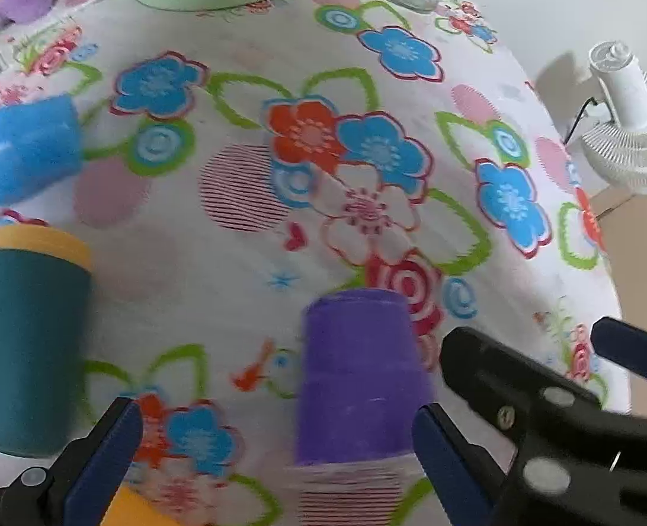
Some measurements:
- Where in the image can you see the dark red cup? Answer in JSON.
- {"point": null}
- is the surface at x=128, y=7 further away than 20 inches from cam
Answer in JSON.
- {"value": false}
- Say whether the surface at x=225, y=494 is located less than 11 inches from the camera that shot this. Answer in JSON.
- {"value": true}
